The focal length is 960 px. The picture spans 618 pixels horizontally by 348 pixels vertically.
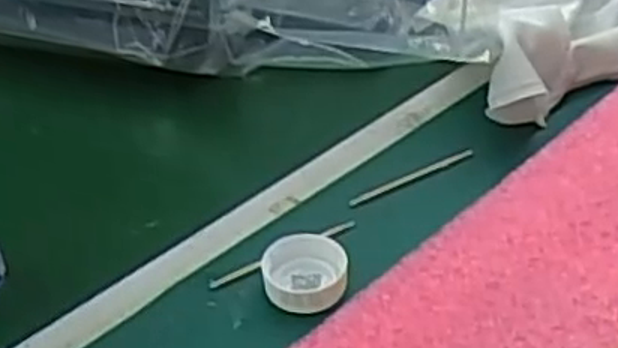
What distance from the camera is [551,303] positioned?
312mm

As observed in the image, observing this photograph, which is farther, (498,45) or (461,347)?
(498,45)

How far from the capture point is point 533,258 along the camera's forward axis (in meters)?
0.33

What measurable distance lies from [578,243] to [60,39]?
1.028 ft

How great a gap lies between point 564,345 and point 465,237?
2.23 inches

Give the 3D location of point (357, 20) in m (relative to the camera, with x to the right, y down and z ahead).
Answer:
(0.025, -0.081, 0.509)

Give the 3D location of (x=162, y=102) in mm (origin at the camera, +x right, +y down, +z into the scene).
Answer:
(-79, -38, 516)

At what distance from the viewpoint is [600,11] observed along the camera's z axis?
0.47 meters

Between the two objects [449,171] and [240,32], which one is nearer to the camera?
[449,171]

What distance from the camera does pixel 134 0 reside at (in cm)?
50.1

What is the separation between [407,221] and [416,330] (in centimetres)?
9.2

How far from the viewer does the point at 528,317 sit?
0.31 m

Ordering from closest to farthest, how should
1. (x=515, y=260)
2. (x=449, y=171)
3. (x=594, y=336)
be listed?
(x=594, y=336) < (x=515, y=260) < (x=449, y=171)

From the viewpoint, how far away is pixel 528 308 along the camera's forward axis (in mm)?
311

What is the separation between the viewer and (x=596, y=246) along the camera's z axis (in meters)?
0.33

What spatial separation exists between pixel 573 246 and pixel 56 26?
318mm

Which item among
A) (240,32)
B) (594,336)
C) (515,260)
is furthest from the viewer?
(240,32)

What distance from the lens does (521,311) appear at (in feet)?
1.02

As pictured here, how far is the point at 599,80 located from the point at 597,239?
13.5 cm

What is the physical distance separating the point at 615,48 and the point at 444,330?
20.2 cm

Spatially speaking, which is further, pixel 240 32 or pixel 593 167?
pixel 240 32

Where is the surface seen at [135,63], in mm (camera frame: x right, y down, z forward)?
(-91, -58, 501)

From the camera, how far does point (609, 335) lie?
29.9cm
